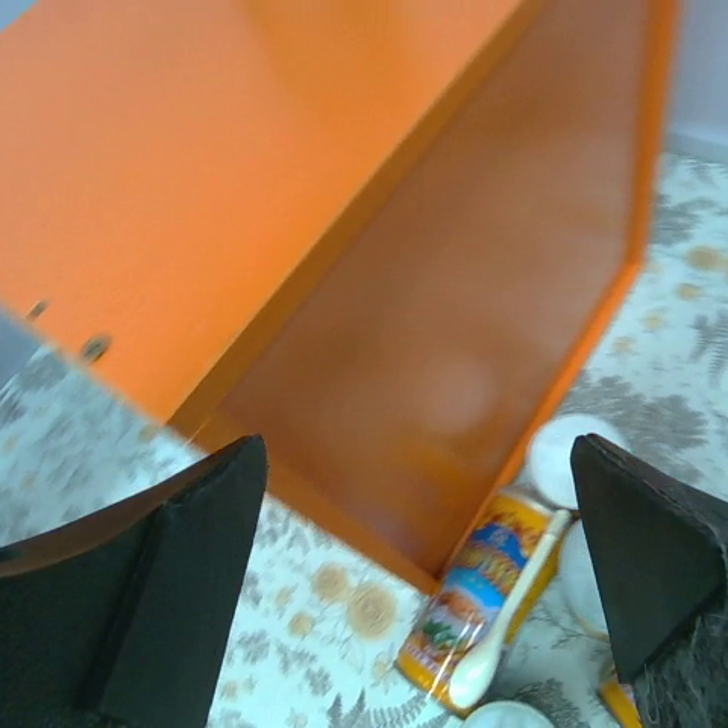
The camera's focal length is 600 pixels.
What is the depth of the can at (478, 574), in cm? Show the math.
Physical size ≈ 13.7 cm
Edges: (429, 692), (515, 490)
Apparent size = √((515 - 429)² + (692 - 490)²) = 220 px
Depth = focal length × physical size / apparent size = 600 × 13.7 / 220 = 37.4 cm
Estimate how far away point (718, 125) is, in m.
0.586
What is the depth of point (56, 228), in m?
0.197
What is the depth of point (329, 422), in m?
0.219
